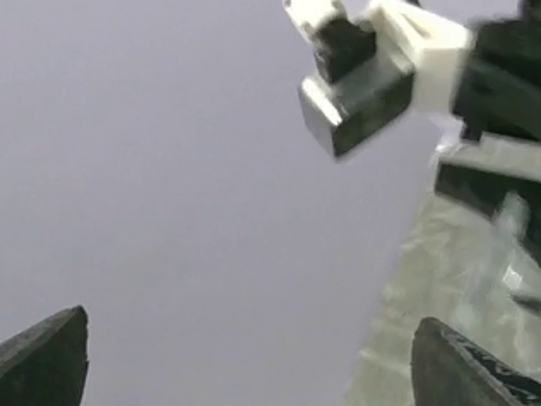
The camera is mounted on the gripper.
| closer to viewer the point at (149, 179) vs the point at (303, 24) | point at (303, 24) |
| distant one of the point at (355, 28), the point at (427, 256) | point at (427, 256) |
| shallower of the point at (533, 120) and the point at (511, 362) | point at (533, 120) |
| camera range to the point at (163, 226) (inches) | 28.5 |
| the point at (355, 28) → the point at (303, 24) length (inches) | 0.7 |
